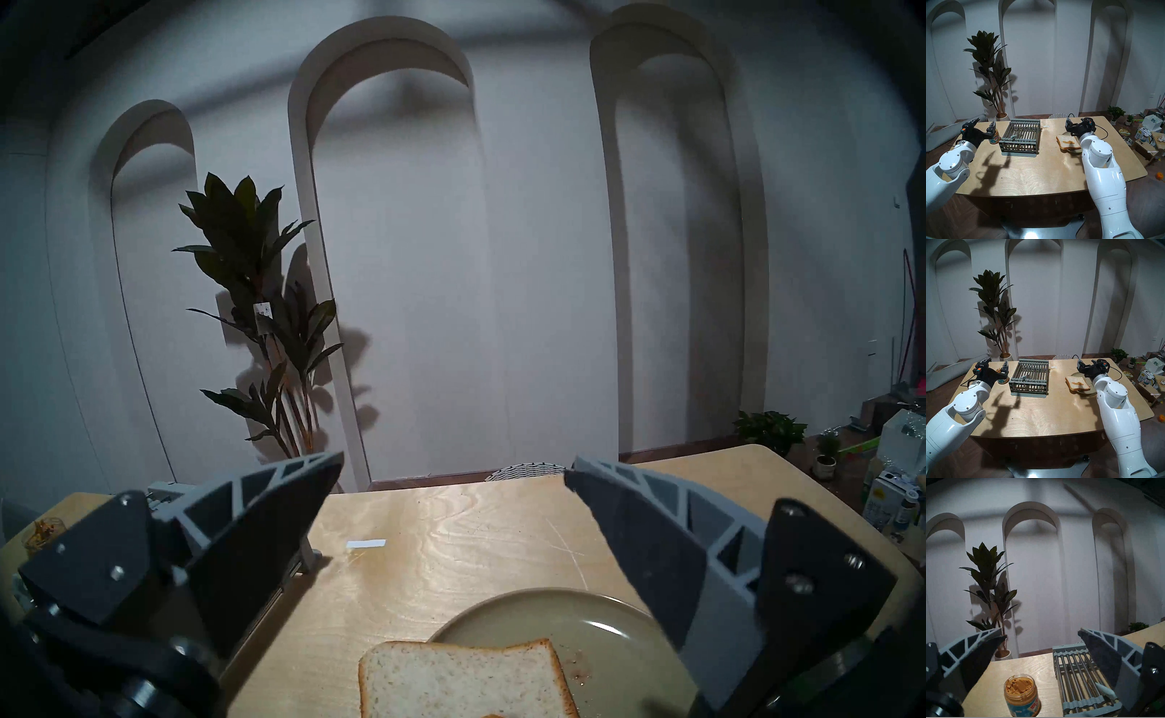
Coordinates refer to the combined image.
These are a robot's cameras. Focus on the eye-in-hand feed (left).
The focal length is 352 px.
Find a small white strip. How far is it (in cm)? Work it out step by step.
Pixel: (366, 544)
Edges: (345, 545), (386, 542)
Apparent span = √((386 - 345)² + (545 - 542)²) = 41 px
True span ≈ 4.5 cm
Depth = focal length · true span / apparent span = 352 · 4.5 / 41 = 38.6 cm
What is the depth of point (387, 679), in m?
0.186
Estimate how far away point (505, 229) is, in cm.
144.4
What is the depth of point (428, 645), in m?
0.211
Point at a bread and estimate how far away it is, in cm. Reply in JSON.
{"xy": [467, 682], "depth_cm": 18.7}
